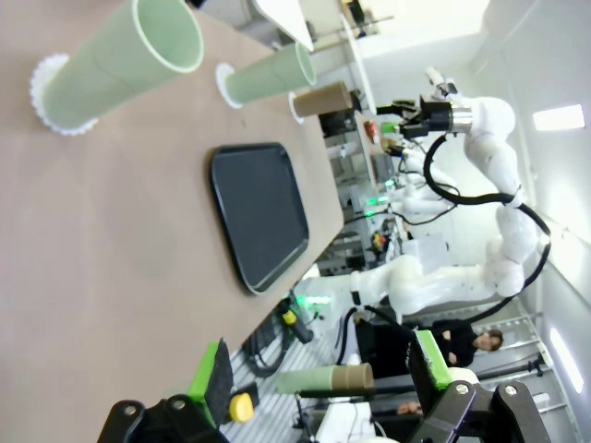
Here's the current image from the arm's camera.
* **distance from the surface at (475,76) to the surface at (223,146) (centimeters):** 488.4
* **the surface at (272,157) / the surface at (416,290) distance (centimeters):** 56.2
* **shallower of the surface at (78,199) and the surface at (272,157):** surface at (78,199)
* **the surface at (475,76) depth value (centimeters):** 404.6
* **viewer distance to the surface at (560,365) (centimeters):** 269.3
